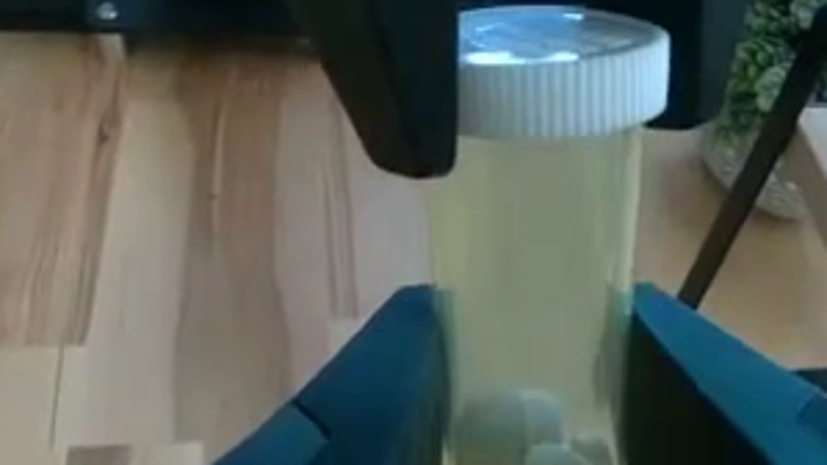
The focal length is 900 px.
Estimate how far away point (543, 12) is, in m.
0.102
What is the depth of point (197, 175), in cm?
38.3
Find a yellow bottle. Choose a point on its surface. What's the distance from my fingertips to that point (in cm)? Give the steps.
Where the fingertips would meet: at (538, 324), depth ≈ 10.9 cm
Yellow bottle: at (562, 76), depth ≈ 7.9 cm
Ahead = object depth - fingertip depth = 7.9 - 10.9 = -3.0 cm
Right of the fingertips ≈ -0.1 cm
Down from the fingertips ≈ -2.7 cm
Distance = sqrt(ahead^2 + right^2 + down^2) = sqrt((-3.0)^2 + (-0.1)^2 + (-2.7)^2) = 4.0 cm
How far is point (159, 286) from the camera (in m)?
0.343
